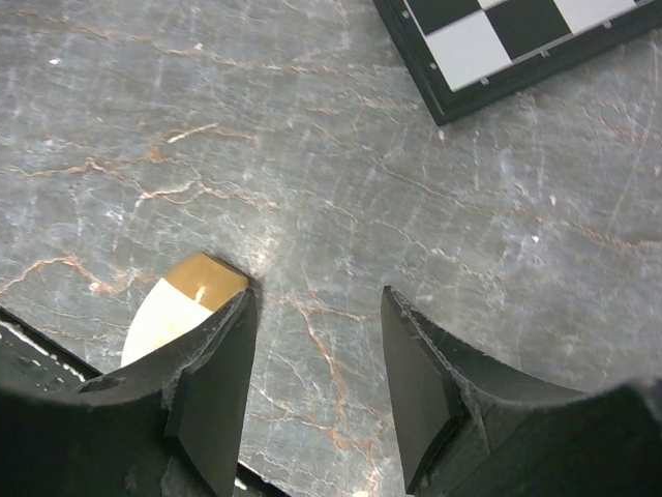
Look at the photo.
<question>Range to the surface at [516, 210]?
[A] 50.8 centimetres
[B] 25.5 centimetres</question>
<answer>B</answer>
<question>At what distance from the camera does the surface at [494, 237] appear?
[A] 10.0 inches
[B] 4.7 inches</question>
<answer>A</answer>
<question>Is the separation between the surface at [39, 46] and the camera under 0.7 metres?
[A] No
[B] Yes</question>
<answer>B</answer>
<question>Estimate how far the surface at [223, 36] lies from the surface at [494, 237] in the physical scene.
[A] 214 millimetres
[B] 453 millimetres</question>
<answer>A</answer>
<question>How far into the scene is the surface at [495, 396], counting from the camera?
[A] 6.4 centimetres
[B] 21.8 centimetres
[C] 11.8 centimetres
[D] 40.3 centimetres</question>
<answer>A</answer>
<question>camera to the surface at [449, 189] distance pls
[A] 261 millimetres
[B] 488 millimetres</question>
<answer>A</answer>
